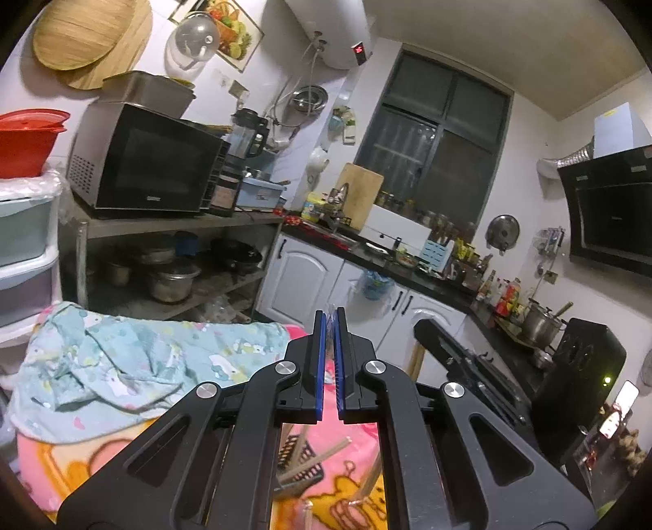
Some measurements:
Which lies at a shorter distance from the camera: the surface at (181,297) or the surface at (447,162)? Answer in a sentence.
In the comparison between the surface at (181,297) and the surface at (447,162), the closer to the camera is the surface at (181,297).
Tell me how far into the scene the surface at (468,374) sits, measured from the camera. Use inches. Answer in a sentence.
From the viewpoint of this photo, the surface at (468,374) is 5.1 in away.
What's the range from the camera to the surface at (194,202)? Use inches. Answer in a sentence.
The range from the camera to the surface at (194,202) is 28.3 in.
